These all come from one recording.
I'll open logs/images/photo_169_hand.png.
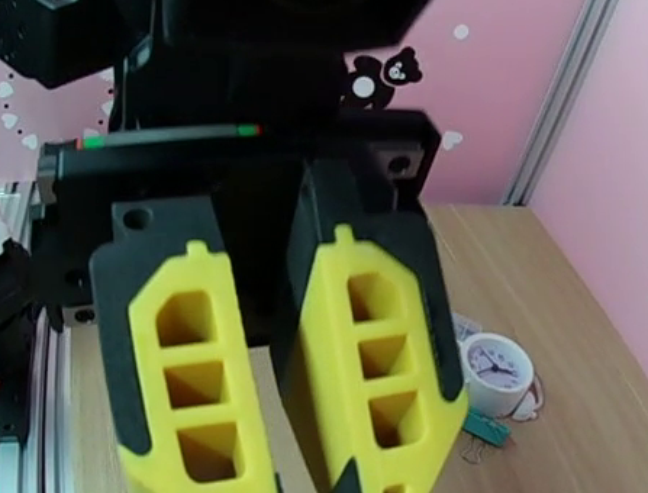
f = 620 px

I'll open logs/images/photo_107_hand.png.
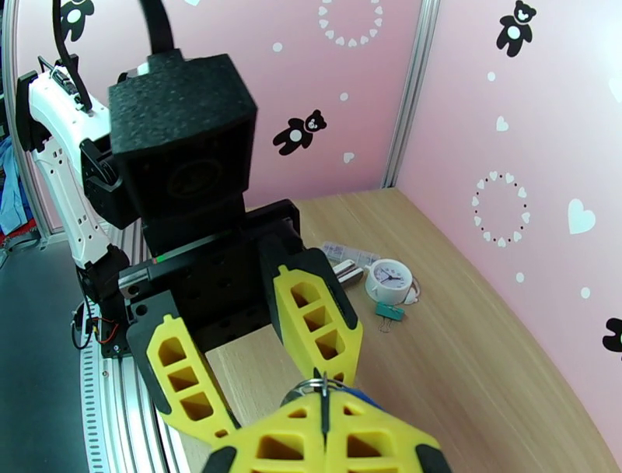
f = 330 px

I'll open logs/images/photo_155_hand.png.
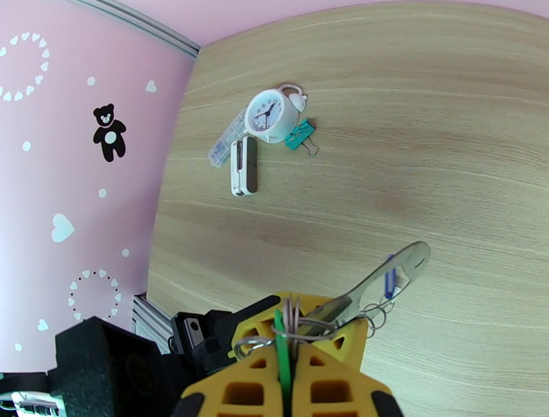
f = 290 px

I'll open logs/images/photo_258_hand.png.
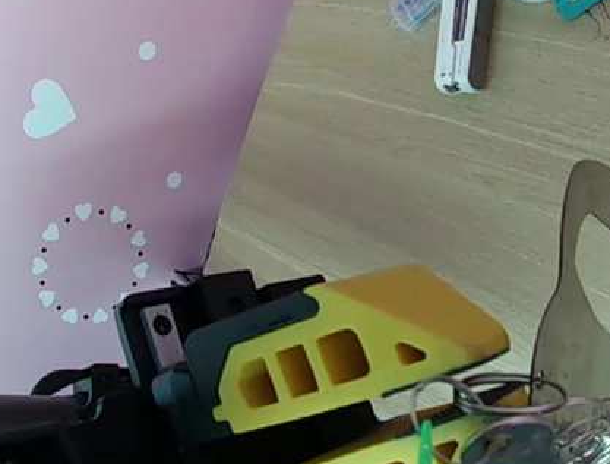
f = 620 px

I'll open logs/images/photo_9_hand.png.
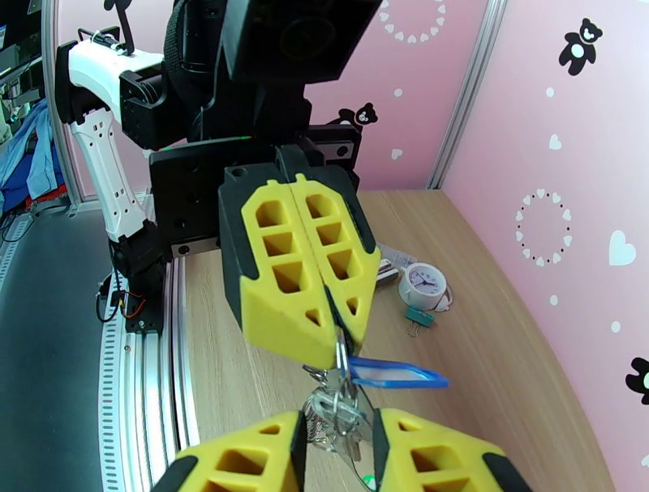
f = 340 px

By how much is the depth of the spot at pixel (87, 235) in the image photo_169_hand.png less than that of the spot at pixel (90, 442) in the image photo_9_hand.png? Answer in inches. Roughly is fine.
8 inches.

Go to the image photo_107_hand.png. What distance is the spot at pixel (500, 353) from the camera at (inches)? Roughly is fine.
22 inches.

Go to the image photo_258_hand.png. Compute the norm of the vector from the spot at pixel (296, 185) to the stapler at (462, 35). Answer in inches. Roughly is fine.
10 inches.

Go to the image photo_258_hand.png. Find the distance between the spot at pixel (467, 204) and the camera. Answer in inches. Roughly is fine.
20 inches.

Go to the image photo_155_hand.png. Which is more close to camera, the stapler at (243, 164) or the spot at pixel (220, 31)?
The stapler at (243, 164).

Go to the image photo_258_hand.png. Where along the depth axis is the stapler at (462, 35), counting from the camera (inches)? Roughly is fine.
20 inches.

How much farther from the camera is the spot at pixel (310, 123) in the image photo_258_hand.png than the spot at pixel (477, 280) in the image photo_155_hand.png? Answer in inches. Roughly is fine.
15 inches.

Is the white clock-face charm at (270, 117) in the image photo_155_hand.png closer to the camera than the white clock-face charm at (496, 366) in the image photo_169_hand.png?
Yes.

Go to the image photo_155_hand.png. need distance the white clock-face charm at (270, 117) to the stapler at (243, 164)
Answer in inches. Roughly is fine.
4 inches.

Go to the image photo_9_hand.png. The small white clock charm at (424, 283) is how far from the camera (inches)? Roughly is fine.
25 inches.

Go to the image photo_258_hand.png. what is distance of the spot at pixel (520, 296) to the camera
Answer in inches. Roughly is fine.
18 inches.

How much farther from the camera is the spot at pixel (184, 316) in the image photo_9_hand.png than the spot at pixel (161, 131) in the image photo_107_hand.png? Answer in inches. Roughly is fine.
18 inches.

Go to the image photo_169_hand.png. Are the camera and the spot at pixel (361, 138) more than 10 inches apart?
No.

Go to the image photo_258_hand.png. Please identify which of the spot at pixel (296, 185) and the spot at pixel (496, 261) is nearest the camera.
The spot at pixel (496, 261).

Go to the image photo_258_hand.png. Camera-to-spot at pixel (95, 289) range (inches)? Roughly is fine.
31 inches.

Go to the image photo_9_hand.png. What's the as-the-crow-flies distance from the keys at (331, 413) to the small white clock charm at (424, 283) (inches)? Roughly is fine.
22 inches.

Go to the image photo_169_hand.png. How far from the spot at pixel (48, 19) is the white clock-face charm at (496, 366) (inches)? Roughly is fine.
23 inches.

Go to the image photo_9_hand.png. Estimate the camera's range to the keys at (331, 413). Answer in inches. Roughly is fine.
4 inches.

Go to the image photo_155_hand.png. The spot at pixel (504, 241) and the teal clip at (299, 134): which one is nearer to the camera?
The spot at pixel (504, 241).

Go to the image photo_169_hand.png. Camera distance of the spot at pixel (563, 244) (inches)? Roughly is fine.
36 inches.

